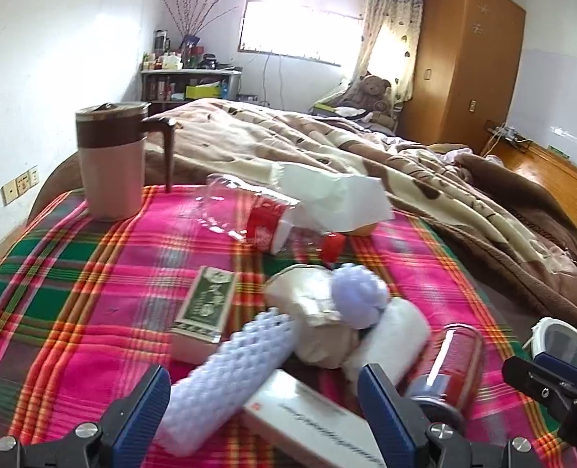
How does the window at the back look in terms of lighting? The window is very bright and looks overexposed.
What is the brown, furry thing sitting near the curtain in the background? A teddy bear
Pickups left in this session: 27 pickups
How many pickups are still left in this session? 27 pickups
distance from the plaid bedcover at [69, 293] to the white roll at [387, 338]? 0.258m
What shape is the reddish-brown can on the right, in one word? Cylindrical
In three-dimensional space, how far apart are the red can at [456, 363] and the spot at [250, 141]? 0.833m
If I'm looking through this camera, how far away is the plaid bedcover at [69, 293]? 0.207m
